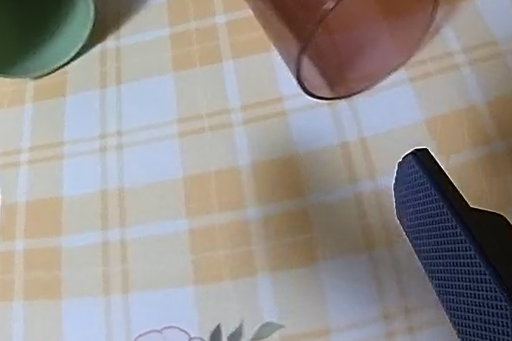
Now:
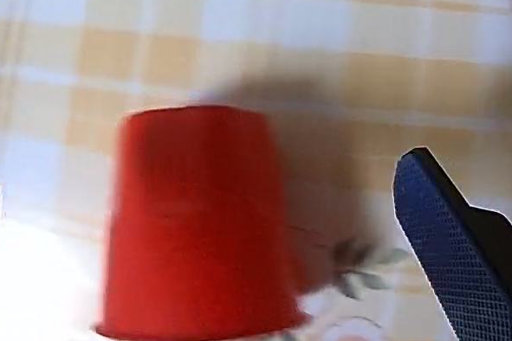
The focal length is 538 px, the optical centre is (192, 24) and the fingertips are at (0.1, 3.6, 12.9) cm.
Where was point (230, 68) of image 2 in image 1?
[89, 213]
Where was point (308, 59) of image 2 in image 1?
[151, 190]
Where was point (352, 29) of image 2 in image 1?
[182, 159]
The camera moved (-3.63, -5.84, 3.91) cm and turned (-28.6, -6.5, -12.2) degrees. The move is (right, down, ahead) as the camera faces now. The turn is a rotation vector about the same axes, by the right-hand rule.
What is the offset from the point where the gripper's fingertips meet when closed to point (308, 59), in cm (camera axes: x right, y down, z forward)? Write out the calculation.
In image 1: (151, 190)
Lens distortion: small
Corrected for the turn = (151, 190) rotated by (28.6, 6.5, 12.2) degrees = (209, -89)
Shift in y = -89 - 59 = -148 px
Pixels from centre = -89 - 24 = -113 px
Depth = (focal length · move down - pixels from centre · move ahead) / shift = (538 · (-5.84) - (-113) · 3.91) / (-148) = (-3141.92 - (-441.83)) / (-148) = -2700.09 / (-148) = 18.2 cm
Right of the camera = (x - centre x) · depth / focal length = (308 - 192) · 18.2 / 538 = 3.9 cm
Down from the camera = (y - centre y) · depth / focal length = (59 - 24) · 18.2 / 538 = 1.2 cm
Offset = (right, down, depth) - fingertips = (3.9, 1.2, 18.2) - (0.1, 3.6, 12.9) = (3.8, -2.4, 5.3) cm
Between the fingers? no
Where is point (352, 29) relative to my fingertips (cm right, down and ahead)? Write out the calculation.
In image 1: (182, 159)
Lens distortion: small
Corrected for the turn = (182, 159) rotated by (28.6, 6.5, 12.2) degrees = (245, -112)
Shift in y = -112 - 29 = -141 px
Pixels from centre = -112 - 24 = -136 px
Depth = (focal length · move down - pixels from centre · move ahead) / shift = (538 · (-5.84) - (-136) · 3.91) / (-141) = (-3141.92 - (-531.76)) / (-141) = -2610.16 / (-141) = 18.5 cm
Right of the camera ≈ 5.7 cm
Down from the camera ≈ 0.2 cm
Offset = (right, down, depth) - fingertips = (5.7, 0.2, 18.5) - (0.1, 3.6, 12.9) = (5.6, -3.4, 5.6) cm
Between the fingers? no
